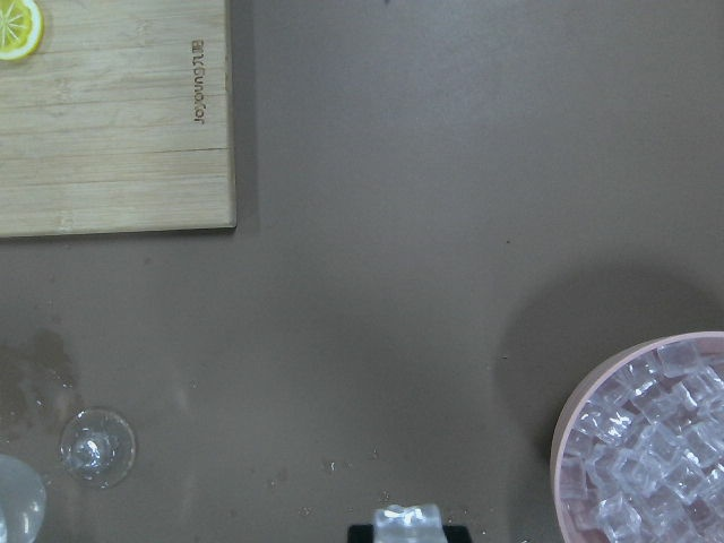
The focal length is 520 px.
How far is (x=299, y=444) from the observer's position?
0.44m

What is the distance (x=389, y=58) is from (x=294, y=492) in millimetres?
376

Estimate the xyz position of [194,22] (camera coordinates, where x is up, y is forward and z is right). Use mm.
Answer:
(208, 438, -142)

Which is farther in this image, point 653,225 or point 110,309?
point 110,309

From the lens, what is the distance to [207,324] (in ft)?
1.48

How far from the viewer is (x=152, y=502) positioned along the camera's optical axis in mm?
453

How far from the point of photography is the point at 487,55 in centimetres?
43.4

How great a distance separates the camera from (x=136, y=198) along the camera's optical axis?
0.44 m

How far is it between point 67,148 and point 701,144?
20.71 inches

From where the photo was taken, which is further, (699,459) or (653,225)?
(653,225)

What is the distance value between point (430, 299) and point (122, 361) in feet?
0.89

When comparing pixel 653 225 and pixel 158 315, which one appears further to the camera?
pixel 158 315

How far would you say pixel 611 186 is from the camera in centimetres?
42.6

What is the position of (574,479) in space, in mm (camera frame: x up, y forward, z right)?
(-149, 372, 150)

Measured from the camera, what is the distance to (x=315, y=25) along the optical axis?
1.459ft

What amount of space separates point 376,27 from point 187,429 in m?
0.38

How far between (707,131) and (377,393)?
34.2 centimetres

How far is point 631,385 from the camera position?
0.36 m

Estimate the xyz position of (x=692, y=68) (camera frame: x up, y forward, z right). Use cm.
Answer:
(16.3, 42.1, 26.6)

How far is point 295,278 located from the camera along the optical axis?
44.5 centimetres

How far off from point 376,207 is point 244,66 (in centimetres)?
16.7
